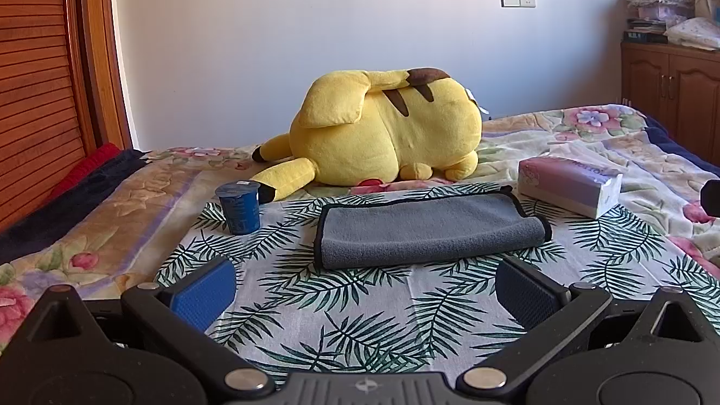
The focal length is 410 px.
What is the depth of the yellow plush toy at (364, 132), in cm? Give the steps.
Actual size ≈ 21.5 cm
Endpoints: (358, 71), (370, 178)
Apparent size = √((370 − 358)² + (178 − 71)²) = 108 px
Distance = focal length × actual size ÷ apparent size = 410 × 21.5 ÷ 108 = 81.6 cm
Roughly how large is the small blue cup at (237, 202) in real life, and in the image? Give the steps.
Actual size ≈ 8.0 cm
Endpoints: (237, 181), (238, 234)
Apparent size = √((238 − 237)² + (234 − 181)²) = 53 px
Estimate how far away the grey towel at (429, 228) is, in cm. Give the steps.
Actual size ≈ 28.5 cm
Endpoints: (315, 240), (540, 217)
Apparent size = √((540 − 315)² + (240 − 217)²) = 226 px
Distance = focal length × actual size ÷ apparent size = 410 × 28.5 ÷ 226 = 51.7 cm
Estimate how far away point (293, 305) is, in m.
0.397
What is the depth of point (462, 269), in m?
0.452
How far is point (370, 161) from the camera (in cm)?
76.5
